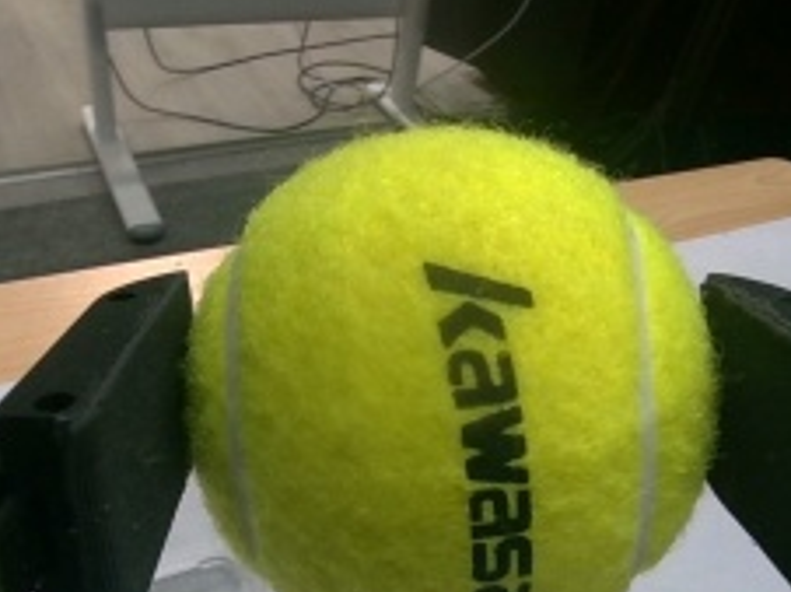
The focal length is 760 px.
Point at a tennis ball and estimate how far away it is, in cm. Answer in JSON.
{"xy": [453, 366], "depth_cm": 6.2}
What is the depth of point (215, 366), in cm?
7.5
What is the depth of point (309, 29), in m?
2.473
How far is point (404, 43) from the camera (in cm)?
197.4
